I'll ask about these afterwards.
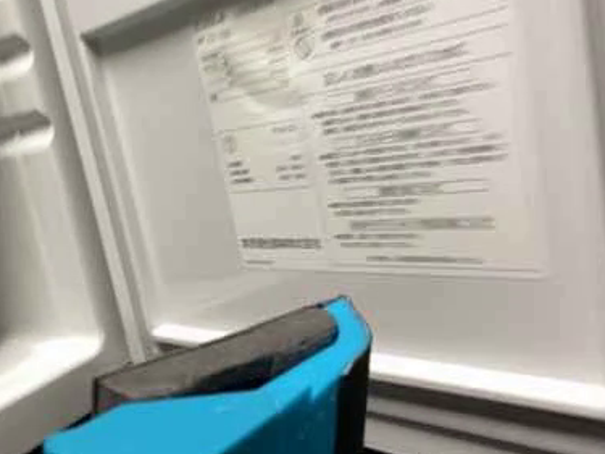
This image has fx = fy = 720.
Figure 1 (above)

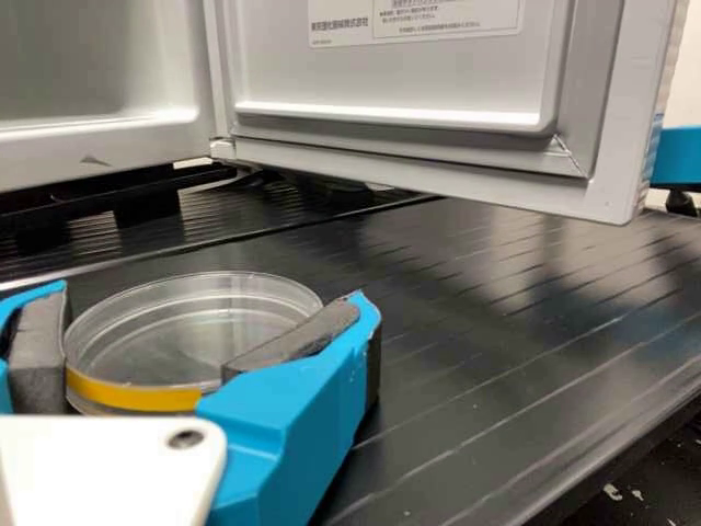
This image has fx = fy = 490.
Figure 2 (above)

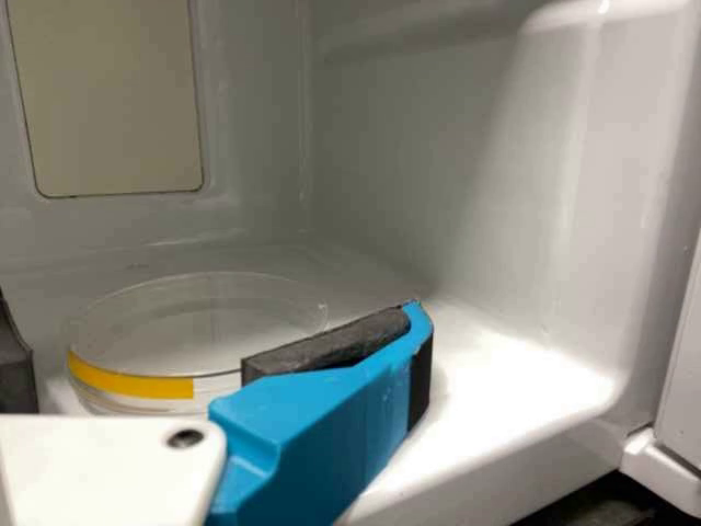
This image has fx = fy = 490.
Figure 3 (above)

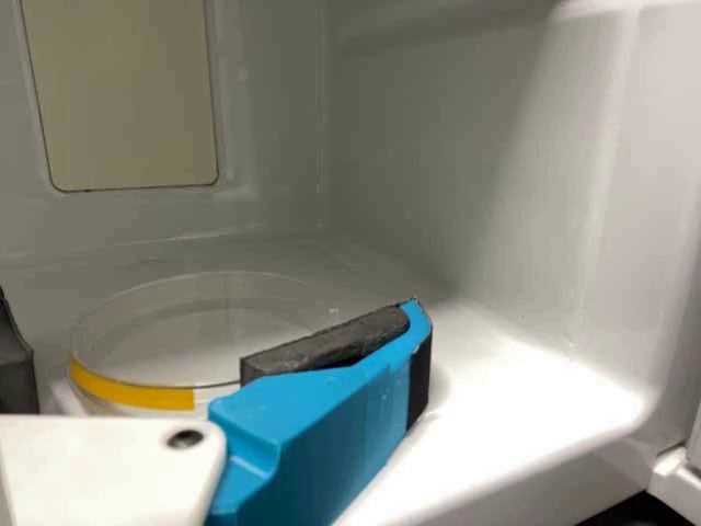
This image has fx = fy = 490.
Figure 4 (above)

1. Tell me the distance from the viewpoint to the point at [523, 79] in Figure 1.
In camera coordinates, the point at [523, 79] in Figure 1 has a depth of 24.6 cm.
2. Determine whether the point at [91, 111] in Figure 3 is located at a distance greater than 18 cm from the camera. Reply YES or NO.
YES
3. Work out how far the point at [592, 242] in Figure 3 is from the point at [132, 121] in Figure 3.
The segment joining the point at [592, 242] in Figure 3 and the point at [132, 121] in Figure 3 has a length of 28.4 cm.
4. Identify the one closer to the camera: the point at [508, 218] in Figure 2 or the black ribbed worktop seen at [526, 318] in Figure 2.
Checking the point at [508, 218] in Figure 2 against the black ribbed worktop seen at [526, 318] in Figure 2, the one with less depth is the black ribbed worktop seen at [526, 318] in Figure 2.
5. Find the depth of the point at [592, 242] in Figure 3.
The camera is separated from the point at [592, 242] in Figure 3 by 18.1 cm.
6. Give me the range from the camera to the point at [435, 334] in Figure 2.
The camera's distance to the point at [435, 334] in Figure 2 comes out to 22.4 cm.
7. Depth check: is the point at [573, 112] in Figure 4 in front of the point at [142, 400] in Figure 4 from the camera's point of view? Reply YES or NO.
NO
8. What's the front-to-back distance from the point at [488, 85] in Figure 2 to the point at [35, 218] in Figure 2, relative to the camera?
The range offset of the point at [35, 218] in Figure 2 beyond the point at [488, 85] in Figure 2 is 6.6 cm.
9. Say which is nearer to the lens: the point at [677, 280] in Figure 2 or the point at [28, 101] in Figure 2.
Depth-wise, of the point at [677, 280] in Figure 2 and the point at [28, 101] in Figure 2, the nearer is the point at [677, 280] in Figure 2.
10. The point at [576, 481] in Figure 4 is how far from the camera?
The z-distance from the camera to the point at [576, 481] in Figure 4 is 15.7 cm.
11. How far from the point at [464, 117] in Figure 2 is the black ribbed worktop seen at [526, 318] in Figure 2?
Measured in 3D, the distance from the black ribbed worktop seen at [526, 318] in Figure 2 to the point at [464, 117] in Figure 2 is 11.1 cm.
